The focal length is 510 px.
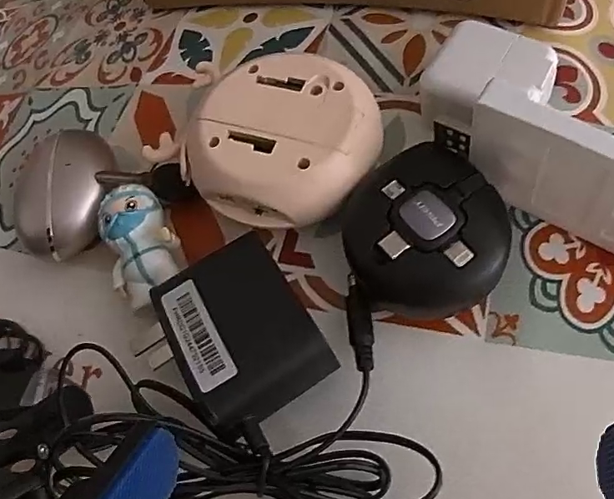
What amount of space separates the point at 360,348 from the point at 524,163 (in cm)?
7.9

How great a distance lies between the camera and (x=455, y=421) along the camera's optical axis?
150mm

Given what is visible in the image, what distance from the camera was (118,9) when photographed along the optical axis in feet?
0.973

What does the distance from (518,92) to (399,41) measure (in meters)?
0.100

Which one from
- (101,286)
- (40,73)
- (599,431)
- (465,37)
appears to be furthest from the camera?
(40,73)

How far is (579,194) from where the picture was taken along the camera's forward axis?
0.147 m

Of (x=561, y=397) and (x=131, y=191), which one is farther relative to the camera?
(x=131, y=191)

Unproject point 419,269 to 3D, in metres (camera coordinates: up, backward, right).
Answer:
(-0.006, -0.149, 0.033)

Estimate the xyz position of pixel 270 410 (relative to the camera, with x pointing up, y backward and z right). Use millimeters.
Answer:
(-46, -145, -11)

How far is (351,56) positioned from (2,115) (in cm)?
22.1

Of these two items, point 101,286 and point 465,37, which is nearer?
point 465,37

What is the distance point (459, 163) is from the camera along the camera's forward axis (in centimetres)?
16.2

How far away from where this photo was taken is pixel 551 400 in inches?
5.72

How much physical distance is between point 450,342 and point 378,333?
0.024m

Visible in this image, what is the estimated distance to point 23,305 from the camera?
0.210 m

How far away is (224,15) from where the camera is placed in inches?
10.36

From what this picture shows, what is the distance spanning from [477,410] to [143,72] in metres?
0.231

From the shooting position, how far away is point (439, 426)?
0.495 feet

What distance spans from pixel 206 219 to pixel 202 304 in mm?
57

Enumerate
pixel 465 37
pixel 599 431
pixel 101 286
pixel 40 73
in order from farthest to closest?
pixel 40 73
pixel 101 286
pixel 465 37
pixel 599 431

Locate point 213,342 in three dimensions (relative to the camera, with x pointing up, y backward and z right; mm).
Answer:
(-27, -146, -27)

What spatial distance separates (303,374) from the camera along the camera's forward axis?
14.4 cm

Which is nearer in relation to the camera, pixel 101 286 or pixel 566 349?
pixel 566 349
